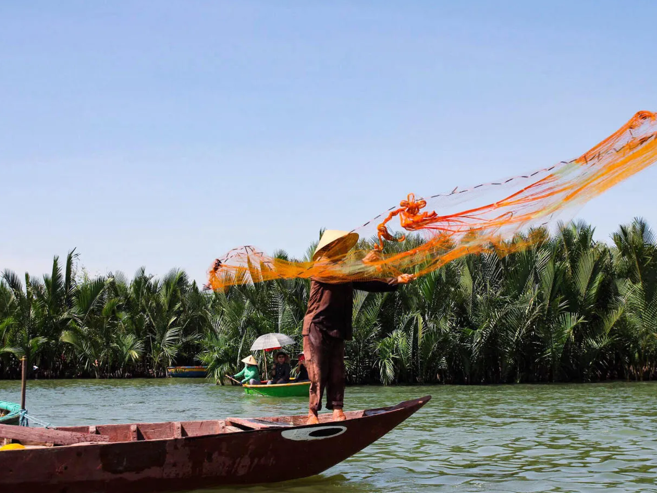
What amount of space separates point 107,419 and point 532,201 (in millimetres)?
10305

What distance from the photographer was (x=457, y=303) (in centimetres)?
2337

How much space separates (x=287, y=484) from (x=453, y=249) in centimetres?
302

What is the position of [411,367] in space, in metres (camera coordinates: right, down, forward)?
(2.42, 3.54, 23.12)

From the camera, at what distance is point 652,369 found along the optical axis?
73.0 ft

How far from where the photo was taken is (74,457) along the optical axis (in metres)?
7.54

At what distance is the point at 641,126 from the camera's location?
726 cm

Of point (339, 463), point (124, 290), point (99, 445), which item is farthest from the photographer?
point (124, 290)

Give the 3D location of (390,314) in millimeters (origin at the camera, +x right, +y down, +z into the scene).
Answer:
(1895, 2077, 24108)

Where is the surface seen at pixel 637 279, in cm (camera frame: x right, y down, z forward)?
(895, 95, 2264)

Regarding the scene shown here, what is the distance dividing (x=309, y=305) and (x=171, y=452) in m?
2.04

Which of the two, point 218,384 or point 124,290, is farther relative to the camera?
point 124,290

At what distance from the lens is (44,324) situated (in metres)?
28.8

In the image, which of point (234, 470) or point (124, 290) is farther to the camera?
point (124, 290)

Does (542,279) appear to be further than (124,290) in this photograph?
No

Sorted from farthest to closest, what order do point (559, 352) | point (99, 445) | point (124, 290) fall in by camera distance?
point (124, 290), point (559, 352), point (99, 445)

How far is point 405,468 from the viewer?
361 inches

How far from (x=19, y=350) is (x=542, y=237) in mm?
23379

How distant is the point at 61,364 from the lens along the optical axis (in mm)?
29538

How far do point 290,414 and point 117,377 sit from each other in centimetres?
1556

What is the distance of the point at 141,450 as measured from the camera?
772cm

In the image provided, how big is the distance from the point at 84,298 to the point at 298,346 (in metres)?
9.27

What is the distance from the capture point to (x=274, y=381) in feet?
65.2
